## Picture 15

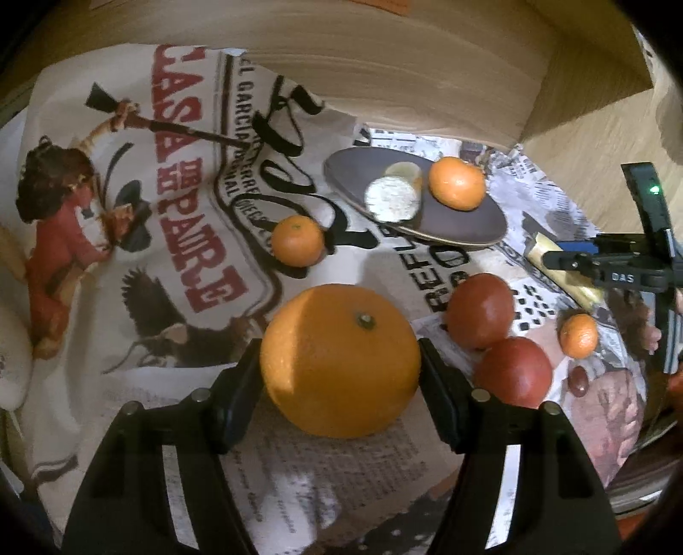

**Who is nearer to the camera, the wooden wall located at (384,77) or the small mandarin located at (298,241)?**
The small mandarin.

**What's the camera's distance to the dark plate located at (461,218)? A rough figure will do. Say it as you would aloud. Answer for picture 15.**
Two hundred forty-one millimetres.

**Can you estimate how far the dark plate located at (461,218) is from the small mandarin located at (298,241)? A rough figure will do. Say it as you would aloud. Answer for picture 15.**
One hundred seventy-three millimetres.

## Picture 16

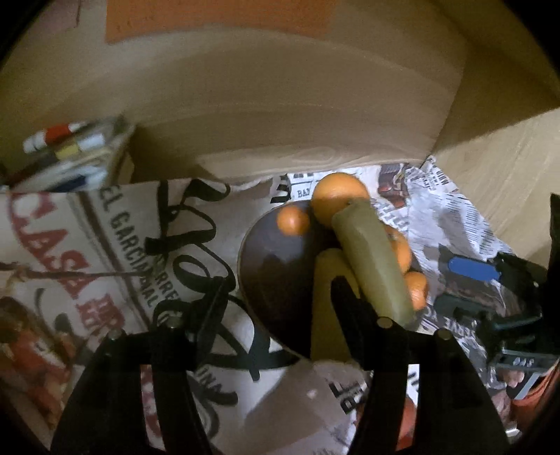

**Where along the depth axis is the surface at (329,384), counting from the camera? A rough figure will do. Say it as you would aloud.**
One hundred thirty-six millimetres.

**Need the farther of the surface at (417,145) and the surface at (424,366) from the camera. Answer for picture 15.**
The surface at (417,145).

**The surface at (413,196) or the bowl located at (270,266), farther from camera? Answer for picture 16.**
The surface at (413,196).

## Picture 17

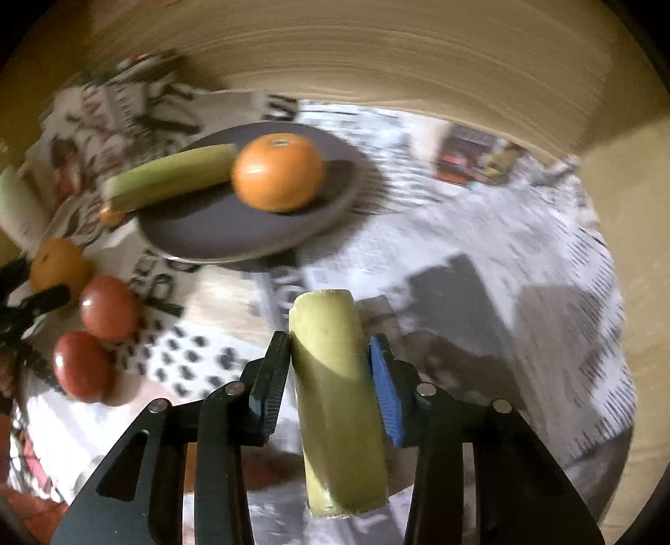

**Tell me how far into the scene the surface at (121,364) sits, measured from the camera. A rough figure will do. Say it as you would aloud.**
One hundred thirty-one millimetres.

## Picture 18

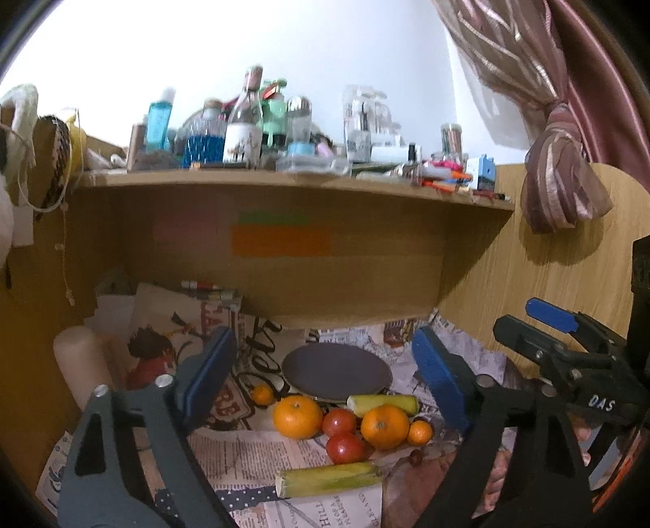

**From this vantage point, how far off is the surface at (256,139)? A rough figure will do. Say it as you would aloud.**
Two hundred ninety-two millimetres.

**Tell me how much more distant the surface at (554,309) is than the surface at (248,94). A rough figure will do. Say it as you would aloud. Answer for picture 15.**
Thirty-four millimetres.

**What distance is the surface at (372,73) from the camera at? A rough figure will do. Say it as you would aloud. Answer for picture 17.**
Two hundred five millimetres.

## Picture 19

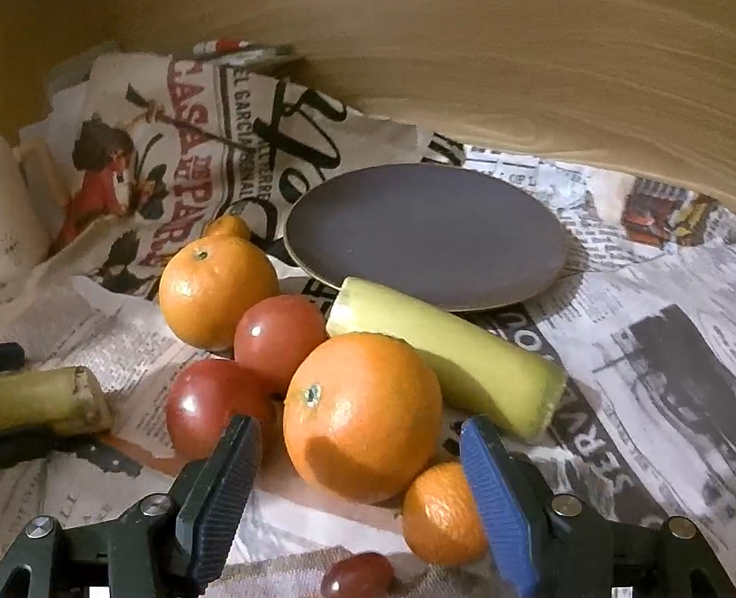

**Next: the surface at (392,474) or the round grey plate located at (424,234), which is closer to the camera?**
The surface at (392,474).

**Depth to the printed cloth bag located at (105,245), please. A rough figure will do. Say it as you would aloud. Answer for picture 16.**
Ninety-seven millimetres.

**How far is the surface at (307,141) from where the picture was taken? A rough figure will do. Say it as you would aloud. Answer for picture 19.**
Three hundred sixty millimetres.

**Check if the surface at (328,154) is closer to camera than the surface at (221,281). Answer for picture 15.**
No.

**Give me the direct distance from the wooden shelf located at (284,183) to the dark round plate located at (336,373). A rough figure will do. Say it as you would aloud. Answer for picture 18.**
Three hundred forty-six millimetres.

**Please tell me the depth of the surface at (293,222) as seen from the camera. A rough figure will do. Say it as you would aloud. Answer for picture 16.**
Two hundred twenty-four millimetres.

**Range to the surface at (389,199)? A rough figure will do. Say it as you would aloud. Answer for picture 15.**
One hundred fifty-seven millimetres.

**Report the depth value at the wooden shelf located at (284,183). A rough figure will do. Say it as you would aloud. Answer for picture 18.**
Two hundred seventy-eight millimetres.

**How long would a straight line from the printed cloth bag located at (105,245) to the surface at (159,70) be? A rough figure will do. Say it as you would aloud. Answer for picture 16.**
One hundred forty-eight millimetres.

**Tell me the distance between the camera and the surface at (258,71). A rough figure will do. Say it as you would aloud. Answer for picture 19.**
Three hundred twenty-six millimetres.

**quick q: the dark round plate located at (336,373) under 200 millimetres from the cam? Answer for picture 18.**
No.

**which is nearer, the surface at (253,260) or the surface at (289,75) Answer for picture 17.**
The surface at (253,260).

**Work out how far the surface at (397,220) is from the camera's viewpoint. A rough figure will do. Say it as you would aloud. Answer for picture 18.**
Five hundred sixty-four millimetres.

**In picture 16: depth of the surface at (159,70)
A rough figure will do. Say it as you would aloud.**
One hundred twenty-seven millimetres.

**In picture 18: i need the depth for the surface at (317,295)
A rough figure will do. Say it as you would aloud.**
Five hundred fifty-seven millimetres.

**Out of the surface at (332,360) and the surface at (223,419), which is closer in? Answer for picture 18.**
The surface at (223,419).

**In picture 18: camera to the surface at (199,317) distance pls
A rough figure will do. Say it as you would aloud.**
Three hundred sixty-nine millimetres.

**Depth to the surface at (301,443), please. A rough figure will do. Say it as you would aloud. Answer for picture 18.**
Two hundred seventy-one millimetres.

